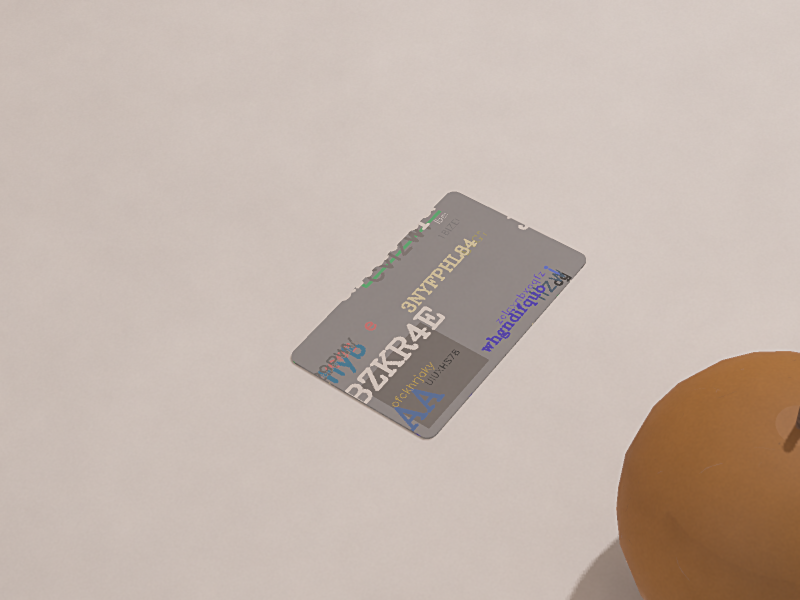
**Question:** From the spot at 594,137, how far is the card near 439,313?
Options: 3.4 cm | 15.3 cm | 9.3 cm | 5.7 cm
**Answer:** 9.3 cm

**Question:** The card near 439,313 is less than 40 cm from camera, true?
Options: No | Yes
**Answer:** No

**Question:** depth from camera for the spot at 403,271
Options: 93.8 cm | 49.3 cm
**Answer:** 49.3 cm

